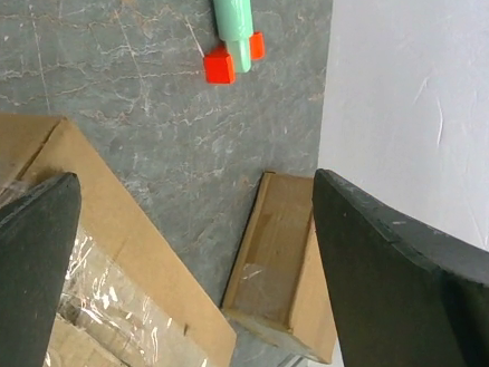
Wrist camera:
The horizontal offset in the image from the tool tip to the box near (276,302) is 8 cm right.
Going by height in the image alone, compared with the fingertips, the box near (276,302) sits lower.
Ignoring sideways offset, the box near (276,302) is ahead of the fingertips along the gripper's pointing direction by 8 cm.
